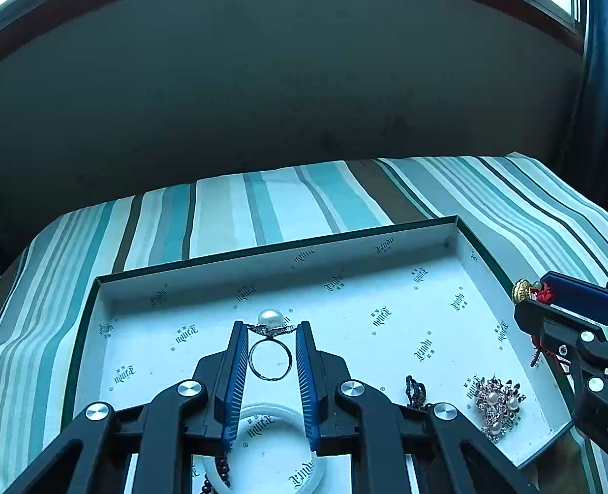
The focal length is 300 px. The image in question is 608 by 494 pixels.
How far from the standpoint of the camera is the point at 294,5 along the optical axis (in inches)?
17.52

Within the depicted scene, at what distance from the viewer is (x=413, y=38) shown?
1.751 ft

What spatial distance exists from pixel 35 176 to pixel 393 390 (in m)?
0.796

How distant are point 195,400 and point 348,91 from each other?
2.174 ft

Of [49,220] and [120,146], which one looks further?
[49,220]

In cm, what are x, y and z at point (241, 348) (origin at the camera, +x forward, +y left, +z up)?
(10.1, 2.2, -3.6)

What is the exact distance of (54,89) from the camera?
393 millimetres

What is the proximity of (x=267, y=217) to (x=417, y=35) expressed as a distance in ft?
1.911

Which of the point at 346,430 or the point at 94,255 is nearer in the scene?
the point at 346,430

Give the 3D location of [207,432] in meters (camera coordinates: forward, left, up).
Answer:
(0.061, 0.022, -0.045)

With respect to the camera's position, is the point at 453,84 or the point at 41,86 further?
the point at 453,84

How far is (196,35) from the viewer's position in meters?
0.438

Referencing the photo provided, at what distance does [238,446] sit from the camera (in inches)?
6.07

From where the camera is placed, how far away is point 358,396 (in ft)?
0.243

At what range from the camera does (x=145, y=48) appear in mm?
422

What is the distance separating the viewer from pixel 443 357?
19.7 centimetres

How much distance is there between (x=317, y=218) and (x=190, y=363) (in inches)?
7.58

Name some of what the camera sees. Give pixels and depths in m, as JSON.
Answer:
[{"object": "tray", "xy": [224, 268], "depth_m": 0.235}]
